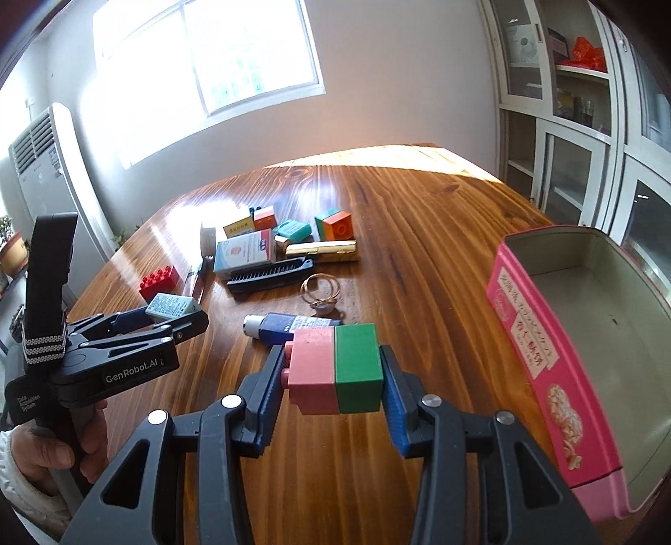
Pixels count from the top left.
### Compare the depth of the pale blue printed box at x=170, y=305 and the open pink tin at x=545, y=344. Which is farther?
My answer is the pale blue printed box.

### So which is further, the wooden table at x=420, y=252 or the pink-and-green block at x=340, y=369?
It would be the wooden table.

### Determine the distance from the spot at x=179, y=197 to the pink-and-green block at x=340, y=369. A rough figure will do.
Roughly 0.96 m in a straight line.

### Tell me which of the spot at x=332, y=221 and the spot at x=388, y=486 sits nearer to the lens.
The spot at x=388, y=486 sits closer.

